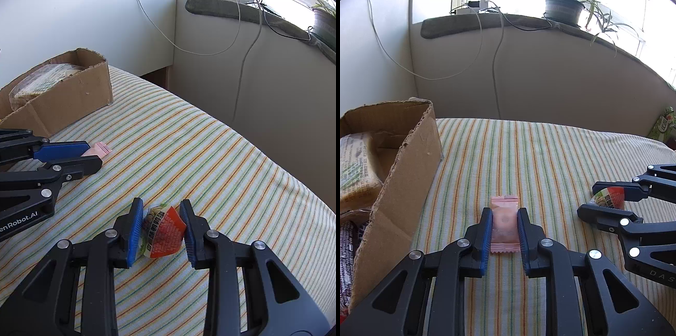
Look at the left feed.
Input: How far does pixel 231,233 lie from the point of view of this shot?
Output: 11.7 centimeters
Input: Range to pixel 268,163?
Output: 15.4 centimeters
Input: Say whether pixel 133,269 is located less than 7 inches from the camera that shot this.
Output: yes
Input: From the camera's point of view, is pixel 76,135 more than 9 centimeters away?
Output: yes
